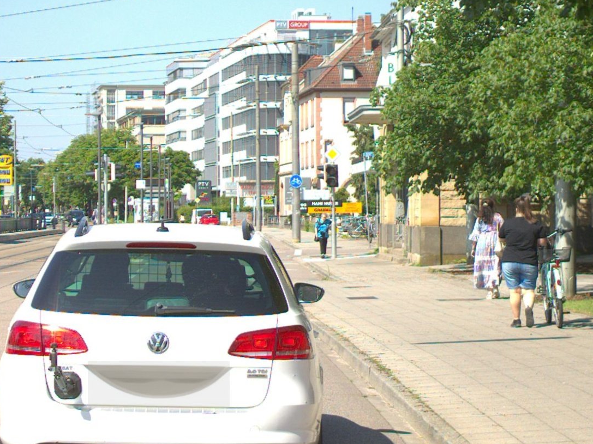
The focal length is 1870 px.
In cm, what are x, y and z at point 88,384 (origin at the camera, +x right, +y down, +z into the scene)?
(-101, 78, 899)

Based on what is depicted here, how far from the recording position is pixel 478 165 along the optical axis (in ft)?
143

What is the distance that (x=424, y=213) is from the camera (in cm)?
5265

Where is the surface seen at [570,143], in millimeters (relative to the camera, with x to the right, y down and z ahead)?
(4499, -1283, 30870)

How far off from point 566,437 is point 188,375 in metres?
3.39

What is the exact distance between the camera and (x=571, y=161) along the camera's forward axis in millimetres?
30426

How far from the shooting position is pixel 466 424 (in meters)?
12.4

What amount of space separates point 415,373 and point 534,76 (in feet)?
51.0

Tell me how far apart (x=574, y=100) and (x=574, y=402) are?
16.9m

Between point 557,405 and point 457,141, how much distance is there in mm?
32040

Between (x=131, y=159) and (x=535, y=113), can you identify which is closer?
(x=535, y=113)

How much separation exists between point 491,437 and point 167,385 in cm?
324

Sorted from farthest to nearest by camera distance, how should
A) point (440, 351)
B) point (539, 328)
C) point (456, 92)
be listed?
point (456, 92) → point (539, 328) → point (440, 351)

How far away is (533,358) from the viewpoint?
17.4m

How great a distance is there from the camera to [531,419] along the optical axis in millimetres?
12569

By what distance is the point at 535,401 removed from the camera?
44.6 feet

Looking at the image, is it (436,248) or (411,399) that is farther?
(436,248)

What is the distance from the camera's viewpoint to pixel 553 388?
14376 millimetres

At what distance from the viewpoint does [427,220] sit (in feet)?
171

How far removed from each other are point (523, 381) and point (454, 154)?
2857 cm

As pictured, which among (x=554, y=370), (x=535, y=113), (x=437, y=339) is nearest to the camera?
(x=554, y=370)

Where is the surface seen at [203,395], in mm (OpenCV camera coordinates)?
(-450, 830, 8990)

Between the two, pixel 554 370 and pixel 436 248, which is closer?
pixel 554 370
